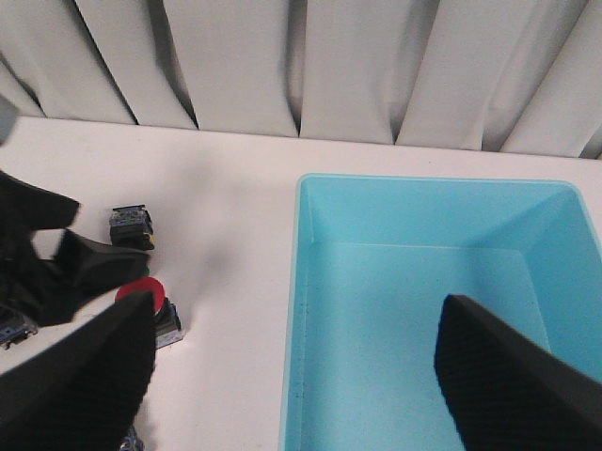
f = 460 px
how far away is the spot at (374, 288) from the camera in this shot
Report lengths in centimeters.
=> 44.8 cm
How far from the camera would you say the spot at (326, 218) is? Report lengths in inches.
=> 17.4 in
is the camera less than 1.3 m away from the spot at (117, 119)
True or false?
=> True
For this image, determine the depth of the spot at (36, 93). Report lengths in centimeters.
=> 56.1 cm
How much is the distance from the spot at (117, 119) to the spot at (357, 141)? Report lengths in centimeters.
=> 29.8 cm
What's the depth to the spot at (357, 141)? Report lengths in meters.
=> 0.559 m
